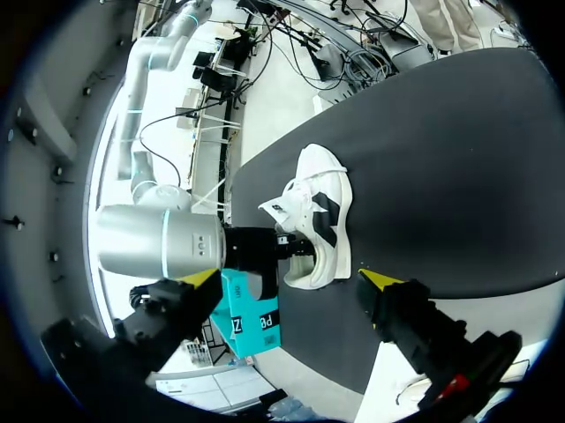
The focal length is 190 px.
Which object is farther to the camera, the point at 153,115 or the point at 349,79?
the point at 153,115

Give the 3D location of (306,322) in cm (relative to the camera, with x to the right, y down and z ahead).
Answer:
(5.3, 30.8, 42.4)

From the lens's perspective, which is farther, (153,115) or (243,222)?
(153,115)

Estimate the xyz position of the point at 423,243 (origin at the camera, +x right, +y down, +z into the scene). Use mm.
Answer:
(210, 56, 226)

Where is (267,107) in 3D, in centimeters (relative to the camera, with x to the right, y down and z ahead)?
(-25.2, -132.8, 223.0)

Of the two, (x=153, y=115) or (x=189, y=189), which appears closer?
(x=189, y=189)

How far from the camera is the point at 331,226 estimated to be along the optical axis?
1.065ft

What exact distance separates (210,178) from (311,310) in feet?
10.913

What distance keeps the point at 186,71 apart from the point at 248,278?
4.804m

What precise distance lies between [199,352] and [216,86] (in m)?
4.675

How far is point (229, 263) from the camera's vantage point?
238 mm

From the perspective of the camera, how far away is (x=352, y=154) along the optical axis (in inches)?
13.52

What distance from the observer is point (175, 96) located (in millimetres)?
2886

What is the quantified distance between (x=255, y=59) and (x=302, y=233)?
400.9 centimetres

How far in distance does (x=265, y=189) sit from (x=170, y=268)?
1.502 feet

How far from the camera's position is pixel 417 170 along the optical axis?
0.238m

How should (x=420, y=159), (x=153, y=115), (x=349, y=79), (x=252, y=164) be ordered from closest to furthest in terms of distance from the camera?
(x=420, y=159) → (x=252, y=164) → (x=349, y=79) → (x=153, y=115)

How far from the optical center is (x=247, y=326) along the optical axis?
1.488 ft

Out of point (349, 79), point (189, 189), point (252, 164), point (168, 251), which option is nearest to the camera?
point (168, 251)

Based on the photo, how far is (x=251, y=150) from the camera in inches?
100.33

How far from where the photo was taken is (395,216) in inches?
10.62

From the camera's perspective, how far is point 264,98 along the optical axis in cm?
234.6

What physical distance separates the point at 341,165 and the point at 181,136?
142.42 inches
